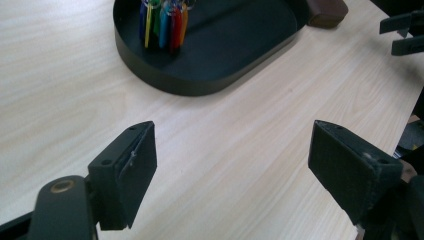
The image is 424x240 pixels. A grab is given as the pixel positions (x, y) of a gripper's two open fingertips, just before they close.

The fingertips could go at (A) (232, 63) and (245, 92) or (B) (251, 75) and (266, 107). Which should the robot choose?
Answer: A

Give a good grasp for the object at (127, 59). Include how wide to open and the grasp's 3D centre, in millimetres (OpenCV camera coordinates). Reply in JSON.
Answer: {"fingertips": [[230, 66], [241, 92]], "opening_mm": 35, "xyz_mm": [27, -47, 247]}

